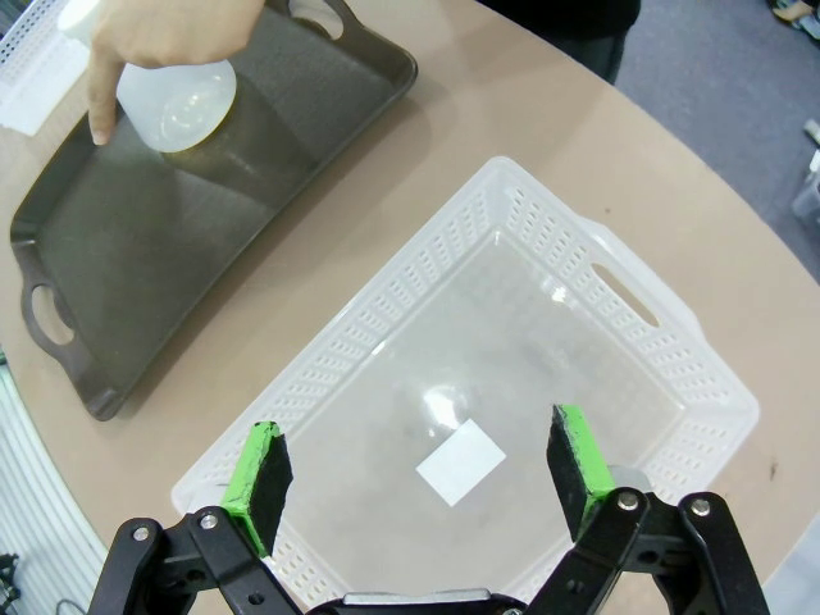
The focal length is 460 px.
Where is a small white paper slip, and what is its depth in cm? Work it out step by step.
Pixel: (468, 455)
Edges: (433, 487), (488, 437)
Span in the image = √((488 − 433)² + (487 − 437)²) = 74 px
Physical span ≈ 5.1 cm
Distance from the camera = focal length × physical span ÷ span in the image = 460 × 5.1 ÷ 74 = 31.7 cm
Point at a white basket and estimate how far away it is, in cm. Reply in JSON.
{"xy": [44, 80], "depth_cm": 42.8}
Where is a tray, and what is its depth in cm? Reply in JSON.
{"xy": [411, 410], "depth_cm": 30.9}
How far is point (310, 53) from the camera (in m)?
0.358
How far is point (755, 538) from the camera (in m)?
0.256
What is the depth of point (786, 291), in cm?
27.8
